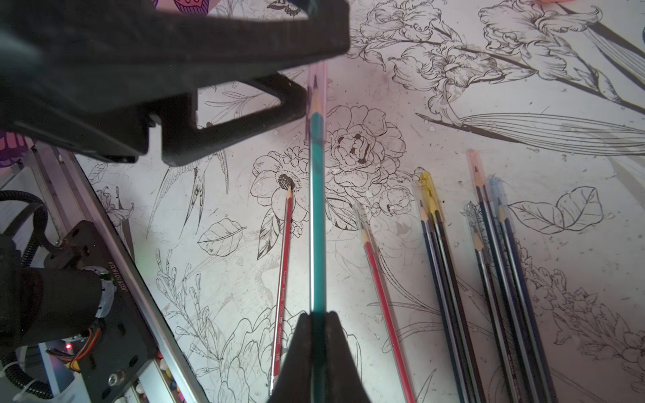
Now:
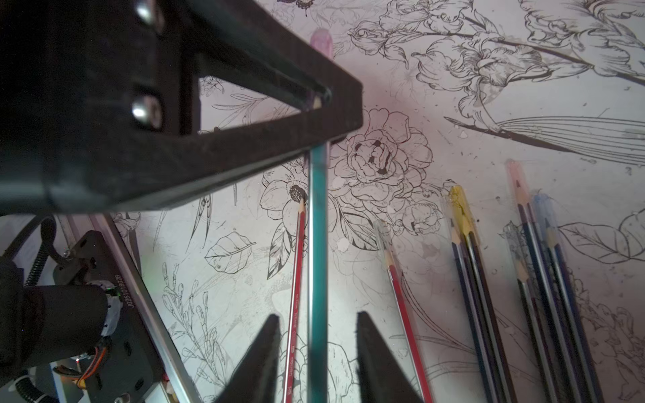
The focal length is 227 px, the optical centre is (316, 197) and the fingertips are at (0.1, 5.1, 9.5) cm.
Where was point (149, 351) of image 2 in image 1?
[143, 330]
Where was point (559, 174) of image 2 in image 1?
[510, 161]
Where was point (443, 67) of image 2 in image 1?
[415, 70]
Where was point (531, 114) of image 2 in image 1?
[488, 111]
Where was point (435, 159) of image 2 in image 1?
[408, 149]
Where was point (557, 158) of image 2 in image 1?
[508, 148]
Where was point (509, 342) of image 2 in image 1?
[468, 302]
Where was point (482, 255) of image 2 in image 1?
[447, 230]
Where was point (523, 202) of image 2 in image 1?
[480, 184]
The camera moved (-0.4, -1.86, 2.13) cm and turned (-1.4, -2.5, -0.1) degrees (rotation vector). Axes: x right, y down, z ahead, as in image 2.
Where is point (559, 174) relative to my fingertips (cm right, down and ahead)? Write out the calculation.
Same point in image 1: (510, 161)
Lens distortion: small
Corrected for the turn = (510, 161) rotated by (1.4, 2.5, 0.1) degrees = (529, 154)
Parallax in x = 529 - 559 = -30 px
Pixels from centre = 529 - 316 = 213 px
Depth = (focal length · move right - pixels from centre · move ahead) / parallax = (227 · (-0.4) - 213 · 2.13) / (-30) = (-90.8 - 453.69) / (-30) = -544.49 / (-30) = 18.1 cm
Right of the camera = (x - centre x) · depth / focal length = (559 - 316) · 18.1 / 227 = 19.4 cm
Down from the camera = (y - centre y) · depth / focal length = (174 - 197) · 18.1 / 227 = -1.8 cm
Offset = (right, down, depth) - fingertips = (19.4, -1.8, 18.1) - (0.1, 5.1, 9.5) = (19.3, -6.9, 8.6) cm
Would the fingertips close on that exact spot? no
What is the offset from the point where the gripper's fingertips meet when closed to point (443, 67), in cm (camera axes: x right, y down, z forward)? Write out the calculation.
Same point in image 1: (415, 70)
Lens distortion: small
Corrected for the turn = (415, 70) rotated by (1.4, 2.5, 0.1) degrees = (429, 60)
Parallax in x = 429 - 443 = -14 px
Pixels from centre = 429 - 316 = 113 px
Depth = (focal length · move right - pixels from centre · move ahead) / parallax = (227 · (-0.4) - 113 · 2.13) / (-14) = (-90.8 - 240.69) / (-14) = -331.49 / (-14) = 23.7 cm
Right of the camera ≈ 13.3 cm
Down from the camera ≈ -12.7 cm
Offset = (right, down, depth) - fingertips = (13.3, -12.7, 23.7) - (0.1, 5.1, 9.5) = (13.2, -17.8, 14.2) cm
Would the fingertips close on that exact spot? no
